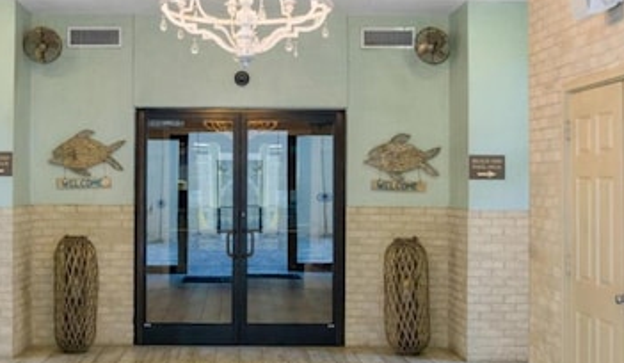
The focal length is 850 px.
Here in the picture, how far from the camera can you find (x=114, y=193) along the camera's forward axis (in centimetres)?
799

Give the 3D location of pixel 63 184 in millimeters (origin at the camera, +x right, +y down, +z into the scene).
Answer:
(-2370, 26, 7934)

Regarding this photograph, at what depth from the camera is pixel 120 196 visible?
800 cm

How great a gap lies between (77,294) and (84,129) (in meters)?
1.58

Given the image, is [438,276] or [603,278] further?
[438,276]

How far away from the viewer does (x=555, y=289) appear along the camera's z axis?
5615mm

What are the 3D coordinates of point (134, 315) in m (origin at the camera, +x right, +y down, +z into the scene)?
(-1.70, 1.28, 8.01)

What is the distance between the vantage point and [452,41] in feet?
26.8

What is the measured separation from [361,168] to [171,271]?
2.08 m

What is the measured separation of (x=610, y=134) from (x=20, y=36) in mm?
5186

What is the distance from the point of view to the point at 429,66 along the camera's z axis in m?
8.27

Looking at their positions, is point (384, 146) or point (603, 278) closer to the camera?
point (603, 278)

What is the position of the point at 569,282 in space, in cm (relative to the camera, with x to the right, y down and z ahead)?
(160, 63, 547)

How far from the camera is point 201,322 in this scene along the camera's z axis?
26.6 ft

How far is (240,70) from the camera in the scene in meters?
8.13

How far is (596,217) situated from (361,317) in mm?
3489

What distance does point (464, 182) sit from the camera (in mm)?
7750

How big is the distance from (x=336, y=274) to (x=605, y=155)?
3.70 metres

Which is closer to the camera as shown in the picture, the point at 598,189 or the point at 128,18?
the point at 598,189

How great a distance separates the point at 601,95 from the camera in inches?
198

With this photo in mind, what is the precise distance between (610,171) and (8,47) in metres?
5.09
